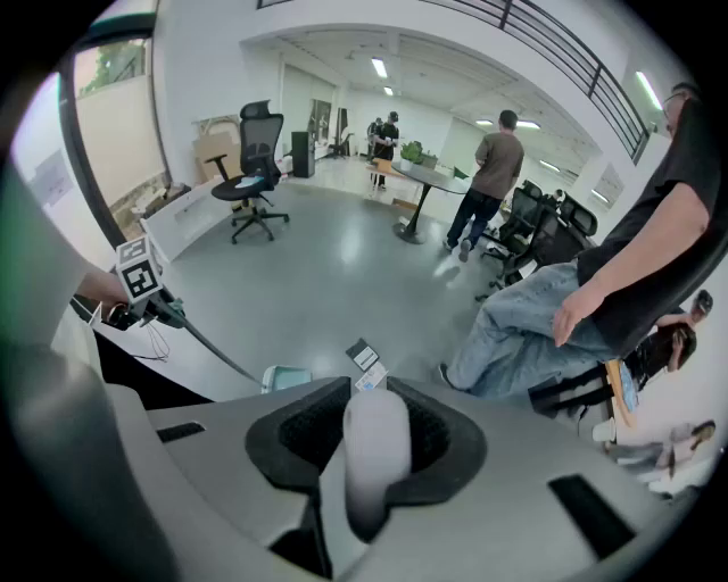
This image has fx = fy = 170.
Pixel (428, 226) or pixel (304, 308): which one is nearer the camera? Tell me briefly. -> Pixel (304, 308), by the look of it.
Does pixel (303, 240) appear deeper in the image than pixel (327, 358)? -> Yes.
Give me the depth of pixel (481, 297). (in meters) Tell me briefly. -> Approximately 1.50 meters.
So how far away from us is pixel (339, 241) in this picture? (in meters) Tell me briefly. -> About 1.75 meters.
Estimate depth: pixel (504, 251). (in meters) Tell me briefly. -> Maybe 2.14 meters.
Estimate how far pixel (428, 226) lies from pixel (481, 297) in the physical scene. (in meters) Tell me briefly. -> My estimate is 1.36 meters.
